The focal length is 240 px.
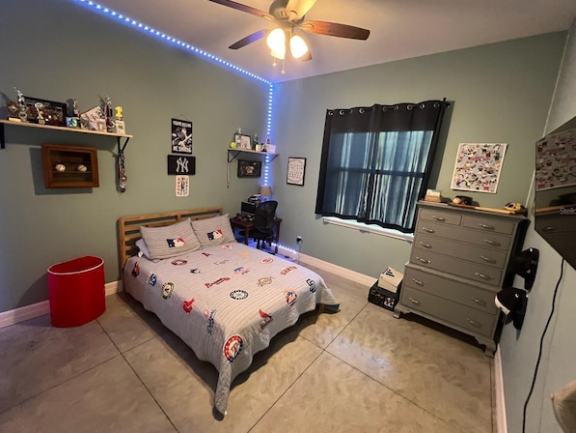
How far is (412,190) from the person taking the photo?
8.81ft

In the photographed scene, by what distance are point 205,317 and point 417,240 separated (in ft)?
6.69

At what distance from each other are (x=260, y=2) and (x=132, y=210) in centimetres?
231

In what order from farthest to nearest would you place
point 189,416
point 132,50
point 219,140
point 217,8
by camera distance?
1. point 219,140
2. point 132,50
3. point 217,8
4. point 189,416

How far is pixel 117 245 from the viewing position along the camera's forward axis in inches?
99.9

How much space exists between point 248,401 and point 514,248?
2432 millimetres

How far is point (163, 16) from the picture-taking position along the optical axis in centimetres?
213

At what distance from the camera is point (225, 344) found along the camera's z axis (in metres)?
1.51

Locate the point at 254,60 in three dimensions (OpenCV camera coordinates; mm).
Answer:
(-424, -1963, 2944)

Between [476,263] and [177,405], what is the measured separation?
2.52 metres

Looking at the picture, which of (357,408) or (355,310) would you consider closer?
(357,408)

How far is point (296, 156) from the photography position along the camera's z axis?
3.62 metres

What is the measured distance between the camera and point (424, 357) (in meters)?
2.03

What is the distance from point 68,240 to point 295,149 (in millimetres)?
2855

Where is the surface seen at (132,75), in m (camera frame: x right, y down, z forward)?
(-1.56, -1.41, 2.35)

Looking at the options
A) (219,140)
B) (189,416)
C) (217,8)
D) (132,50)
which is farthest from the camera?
(219,140)

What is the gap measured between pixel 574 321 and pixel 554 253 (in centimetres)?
52

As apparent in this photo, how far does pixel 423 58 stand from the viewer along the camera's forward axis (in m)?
2.50

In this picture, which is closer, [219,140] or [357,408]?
[357,408]

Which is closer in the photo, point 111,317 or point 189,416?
point 189,416

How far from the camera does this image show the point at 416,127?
2564 mm

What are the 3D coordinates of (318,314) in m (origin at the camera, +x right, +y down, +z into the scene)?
(0.32, 1.01, 2.49)

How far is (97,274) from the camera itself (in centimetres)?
210
